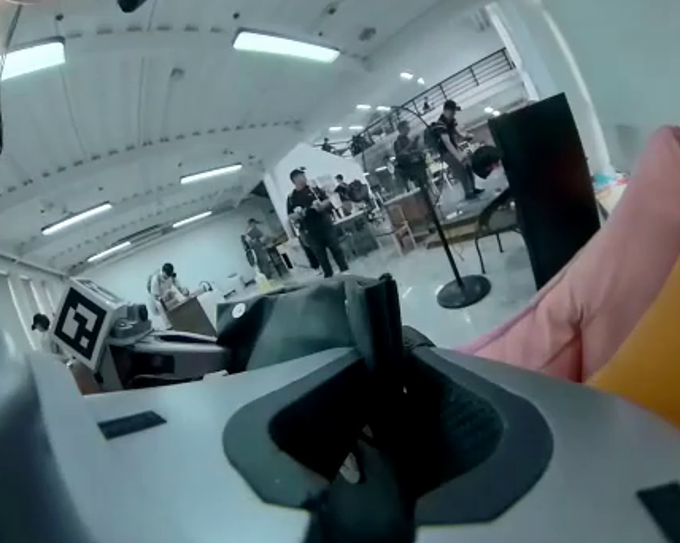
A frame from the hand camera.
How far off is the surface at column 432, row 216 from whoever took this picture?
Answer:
around 150 centimeters
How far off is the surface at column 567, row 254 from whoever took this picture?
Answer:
around 87 centimeters
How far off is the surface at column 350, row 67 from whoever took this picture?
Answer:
around 251 centimeters
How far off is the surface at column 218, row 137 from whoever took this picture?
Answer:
around 334 centimeters
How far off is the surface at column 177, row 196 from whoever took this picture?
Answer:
around 480 centimeters
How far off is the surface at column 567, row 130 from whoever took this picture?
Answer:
around 62 centimeters
